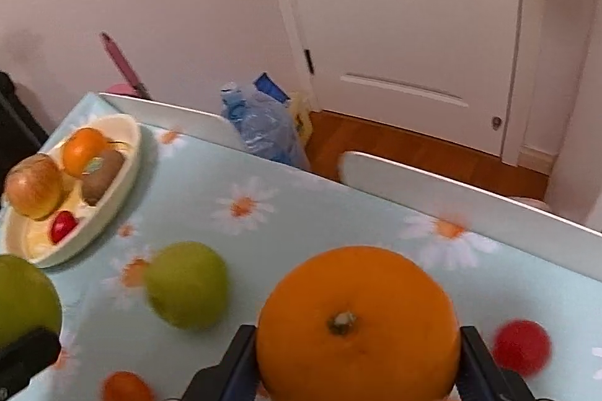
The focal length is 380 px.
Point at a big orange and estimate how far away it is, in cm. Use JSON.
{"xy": [359, 339], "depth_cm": 9.0}
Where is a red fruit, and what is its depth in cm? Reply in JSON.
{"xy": [521, 348], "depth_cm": 17.2}
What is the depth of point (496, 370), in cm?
9.1
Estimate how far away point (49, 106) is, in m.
0.638
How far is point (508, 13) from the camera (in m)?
0.826
